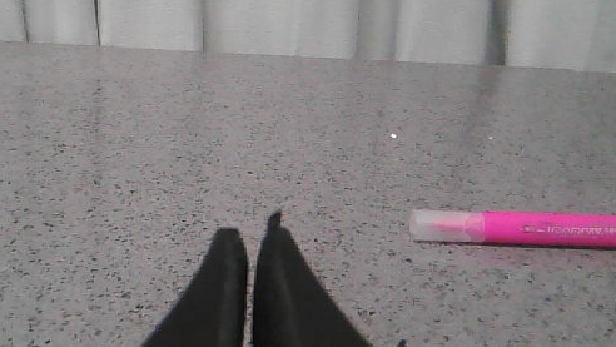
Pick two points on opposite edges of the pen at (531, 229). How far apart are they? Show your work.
Physical size ≈ 1.7 cm
Edge pixels: (531, 245), (532, 211)
Size in the image = √((532 - 531)² + (245 - 211)²) = 34 px
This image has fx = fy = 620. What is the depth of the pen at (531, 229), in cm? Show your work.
Distance = focal length · physical size / size in the image = 620 · 1.7 / 34 = 31.0 cm
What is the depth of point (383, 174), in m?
0.386
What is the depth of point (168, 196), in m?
0.347
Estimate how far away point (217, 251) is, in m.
0.100
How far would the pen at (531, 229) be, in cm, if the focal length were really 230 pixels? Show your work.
Distance = focal length · physical size / size in the image = 230 · 1.7 / 34 = 11.5 cm
